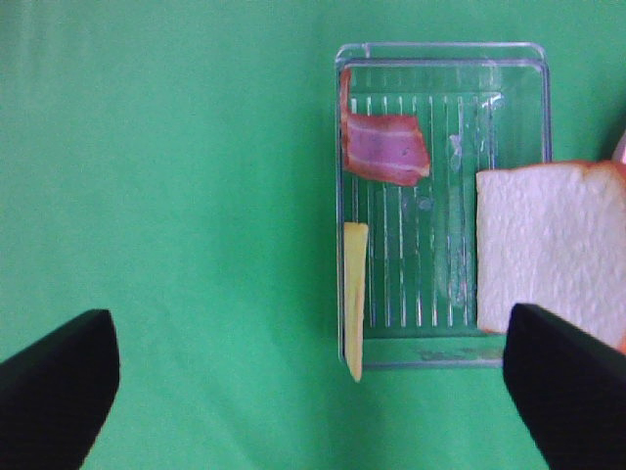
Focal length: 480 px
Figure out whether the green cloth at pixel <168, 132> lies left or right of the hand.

left

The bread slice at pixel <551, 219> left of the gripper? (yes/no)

no

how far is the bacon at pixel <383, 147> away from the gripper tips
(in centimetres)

24.2 centimetres

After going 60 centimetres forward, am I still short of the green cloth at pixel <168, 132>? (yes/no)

no

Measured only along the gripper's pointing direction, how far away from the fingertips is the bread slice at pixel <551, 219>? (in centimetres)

14.5 centimetres

